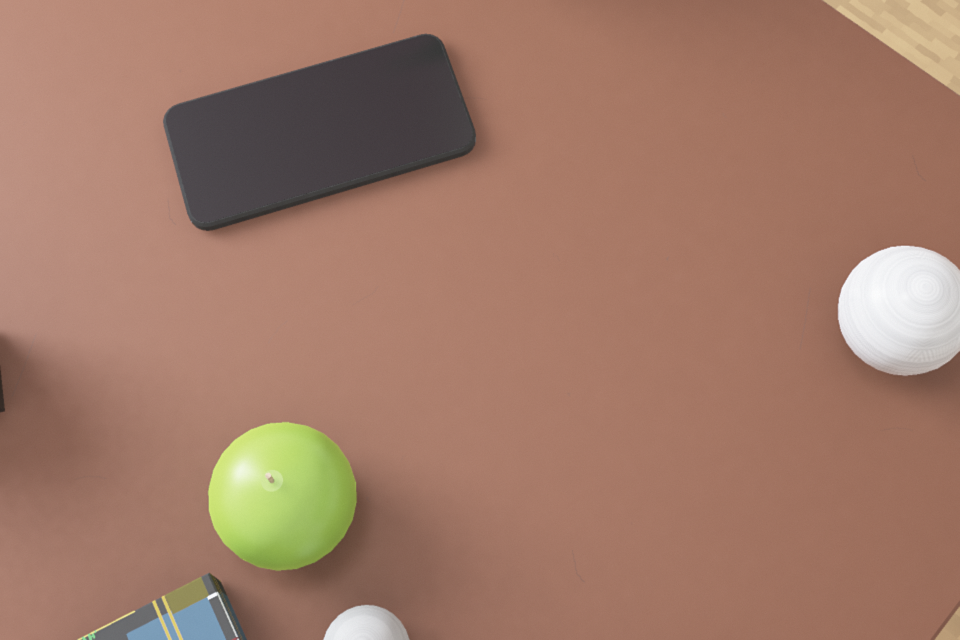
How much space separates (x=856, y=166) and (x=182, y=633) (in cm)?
41.7

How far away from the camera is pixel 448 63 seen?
27.32 inches

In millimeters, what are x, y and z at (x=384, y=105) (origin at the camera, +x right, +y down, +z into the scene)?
(-52, -116, 685)

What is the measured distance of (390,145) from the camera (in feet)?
2.221

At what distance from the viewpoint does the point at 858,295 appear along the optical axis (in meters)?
0.603

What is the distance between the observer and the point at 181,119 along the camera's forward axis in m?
0.684

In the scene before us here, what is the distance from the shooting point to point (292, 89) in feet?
2.262

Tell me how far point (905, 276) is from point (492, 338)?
20.2 centimetres

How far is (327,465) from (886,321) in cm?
26.7

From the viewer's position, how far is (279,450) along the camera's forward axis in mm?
567

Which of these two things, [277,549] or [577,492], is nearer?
[277,549]

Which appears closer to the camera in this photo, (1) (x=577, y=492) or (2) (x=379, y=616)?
(2) (x=379, y=616)

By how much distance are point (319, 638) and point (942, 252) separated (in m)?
0.372

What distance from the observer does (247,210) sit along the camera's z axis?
66.5 cm

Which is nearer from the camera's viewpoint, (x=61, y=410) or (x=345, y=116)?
(x=61, y=410)

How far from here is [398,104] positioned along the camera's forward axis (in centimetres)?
68.5

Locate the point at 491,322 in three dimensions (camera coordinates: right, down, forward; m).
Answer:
(0.006, 0.001, 0.651)
